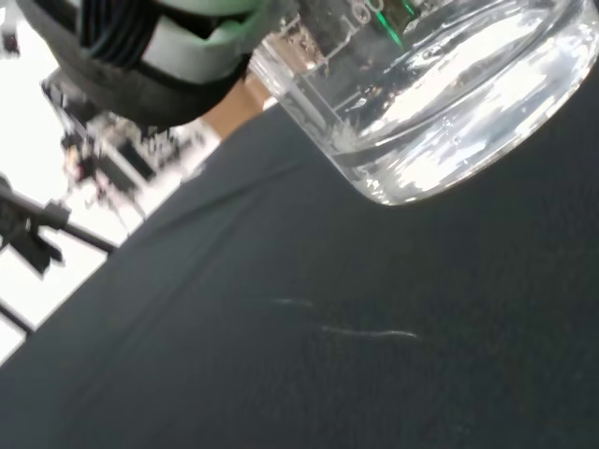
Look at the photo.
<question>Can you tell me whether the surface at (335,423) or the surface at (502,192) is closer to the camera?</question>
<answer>The surface at (335,423).</answer>
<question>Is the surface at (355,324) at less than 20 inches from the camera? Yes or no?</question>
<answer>Yes.</answer>
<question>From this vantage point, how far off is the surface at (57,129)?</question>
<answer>182.9 inches.</answer>
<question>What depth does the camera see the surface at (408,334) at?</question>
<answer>8.9 inches.</answer>
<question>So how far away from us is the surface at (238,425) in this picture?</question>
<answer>9.7 inches.</answer>
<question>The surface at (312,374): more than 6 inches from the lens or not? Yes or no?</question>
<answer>Yes.</answer>
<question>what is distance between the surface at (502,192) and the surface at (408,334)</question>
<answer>3.6 inches.</answer>
